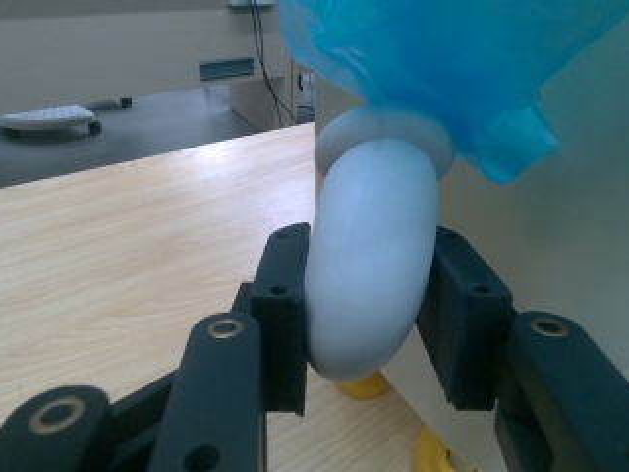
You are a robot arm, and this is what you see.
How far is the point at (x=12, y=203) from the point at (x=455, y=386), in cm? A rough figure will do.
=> That's roughly 47 centimetres.
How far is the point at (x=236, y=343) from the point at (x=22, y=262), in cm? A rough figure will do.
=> That's roughly 36 centimetres.
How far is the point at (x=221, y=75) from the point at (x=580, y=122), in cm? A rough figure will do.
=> That's roughly 162 centimetres.
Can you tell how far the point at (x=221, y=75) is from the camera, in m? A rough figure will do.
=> The depth is 1.55 metres.
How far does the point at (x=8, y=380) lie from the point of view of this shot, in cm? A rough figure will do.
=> 26 centimetres or so.
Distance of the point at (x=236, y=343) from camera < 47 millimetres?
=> no
